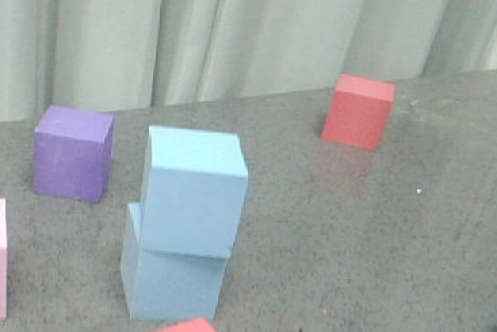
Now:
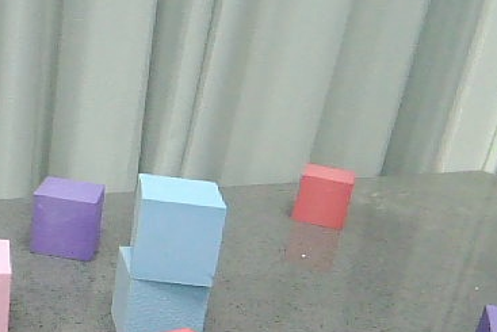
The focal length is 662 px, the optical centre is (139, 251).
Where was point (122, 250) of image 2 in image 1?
[131, 208]
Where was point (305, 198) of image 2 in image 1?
[337, 116]
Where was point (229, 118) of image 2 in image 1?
[255, 18]
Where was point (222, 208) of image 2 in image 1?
[243, 173]
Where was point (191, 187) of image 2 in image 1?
[208, 144]
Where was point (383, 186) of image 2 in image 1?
[425, 90]
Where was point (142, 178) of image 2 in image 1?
[153, 130]
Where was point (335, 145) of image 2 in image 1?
[373, 42]
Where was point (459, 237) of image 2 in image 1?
out of view
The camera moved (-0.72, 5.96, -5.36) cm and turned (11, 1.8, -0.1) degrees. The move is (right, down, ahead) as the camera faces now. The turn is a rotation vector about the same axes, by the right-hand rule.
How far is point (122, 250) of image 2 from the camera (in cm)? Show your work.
Same point in image 1: (131, 208)
Lens distortion: small
Corrected for the turn = (131, 208) rotated by (-11, -1.8, 0.1) degrees = (110, 336)
Parallax in y = 336 − 250 = 86 px
Pixels from centre = 336 − 251 = 85 px
Depth = (focal length × move down − pixels from centre × move ahead) ÷ parallax = (662 × 5.96 − 85 × (-5.36)) ÷ 86 = (3945.52 − (-455.6)) ÷ 86 = 4401.12 ÷ 86 = 51.2 cm
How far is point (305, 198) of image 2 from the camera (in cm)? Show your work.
Same point in image 1: (337, 116)
Lens distortion: small
Corrected for the turn = (337, 116) rotated by (-11, -1.8, 0.1) degrees = (311, 246)
Parallax in y = 246 − 198 = 48 px
Pixels from centre = 246 − 251 = -5 px
Depth = (focal length × move down − pixels from centre × move ahead) ÷ parallax = (662 × 5.96 − (-5) × (-5.36)) ÷ 48 = (3945.52 − 26.8) ÷ 48 = 3918.72 ÷ 48 = 81.6 cm
